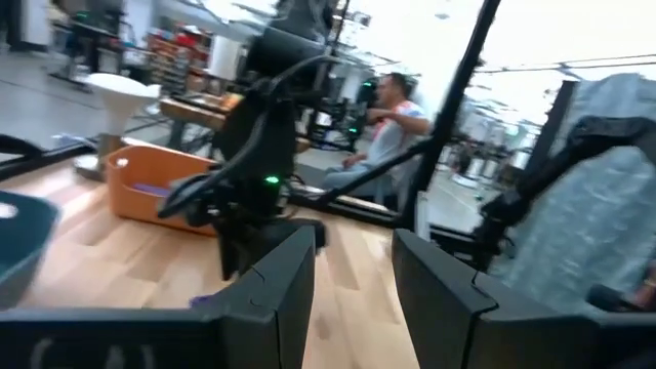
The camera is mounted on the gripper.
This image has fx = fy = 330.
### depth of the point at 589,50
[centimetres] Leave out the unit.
359.3

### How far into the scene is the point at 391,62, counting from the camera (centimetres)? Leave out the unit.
396.6

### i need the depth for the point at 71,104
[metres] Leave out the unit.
4.355

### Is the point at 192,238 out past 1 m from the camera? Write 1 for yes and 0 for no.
0

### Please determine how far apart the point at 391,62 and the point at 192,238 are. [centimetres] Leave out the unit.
392.6

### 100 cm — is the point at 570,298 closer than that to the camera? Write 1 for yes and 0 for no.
0

